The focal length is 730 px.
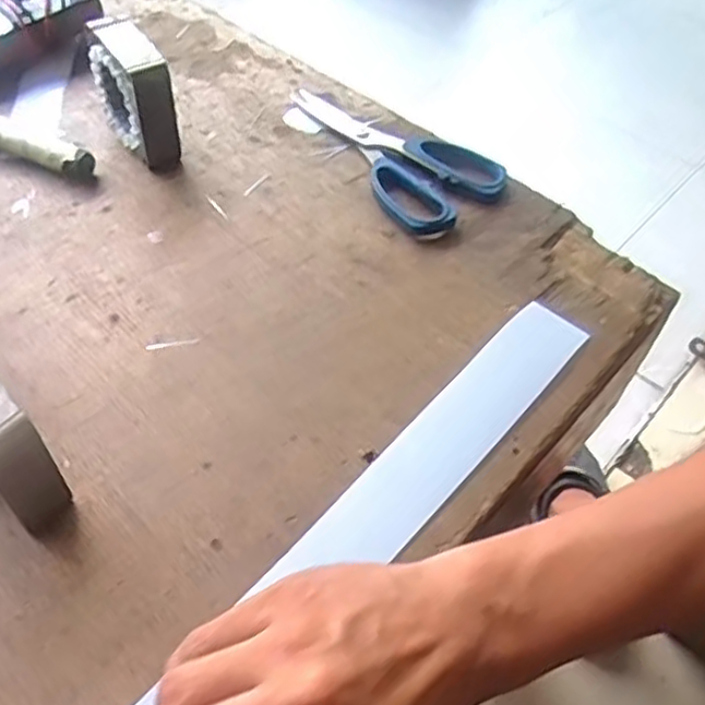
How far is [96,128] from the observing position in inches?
20.91

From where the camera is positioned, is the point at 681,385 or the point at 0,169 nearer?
the point at 0,169

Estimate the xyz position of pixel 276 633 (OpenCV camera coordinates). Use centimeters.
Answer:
(-2.7, 10.0, 25.9)

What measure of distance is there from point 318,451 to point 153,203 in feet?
0.718

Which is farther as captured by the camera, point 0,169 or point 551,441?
point 0,169

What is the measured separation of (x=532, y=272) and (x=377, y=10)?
193.8cm

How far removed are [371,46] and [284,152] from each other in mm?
1731

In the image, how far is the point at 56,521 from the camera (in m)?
0.345

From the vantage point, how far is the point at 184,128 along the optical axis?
1.777 feet

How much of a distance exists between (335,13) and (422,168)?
1.875 meters

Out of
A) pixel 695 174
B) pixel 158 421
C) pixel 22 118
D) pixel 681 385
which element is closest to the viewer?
pixel 158 421

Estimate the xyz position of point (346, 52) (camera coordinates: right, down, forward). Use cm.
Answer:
(-1.7, -86.6, 211.0)

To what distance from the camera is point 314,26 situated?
7.084ft

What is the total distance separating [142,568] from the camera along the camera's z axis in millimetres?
336

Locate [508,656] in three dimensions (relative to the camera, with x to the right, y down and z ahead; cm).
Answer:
(6.0, 11.8, 28.3)

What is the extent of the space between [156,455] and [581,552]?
0.683 feet

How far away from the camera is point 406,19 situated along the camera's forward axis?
6.940 feet

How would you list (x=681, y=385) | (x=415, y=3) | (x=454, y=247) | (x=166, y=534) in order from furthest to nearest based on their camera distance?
1. (x=415, y=3)
2. (x=681, y=385)
3. (x=454, y=247)
4. (x=166, y=534)

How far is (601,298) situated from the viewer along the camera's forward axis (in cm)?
45.7

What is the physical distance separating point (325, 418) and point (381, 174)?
20.0 centimetres

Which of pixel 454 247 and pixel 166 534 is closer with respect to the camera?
pixel 166 534

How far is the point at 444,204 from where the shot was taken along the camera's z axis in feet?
1.599

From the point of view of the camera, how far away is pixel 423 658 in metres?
0.268
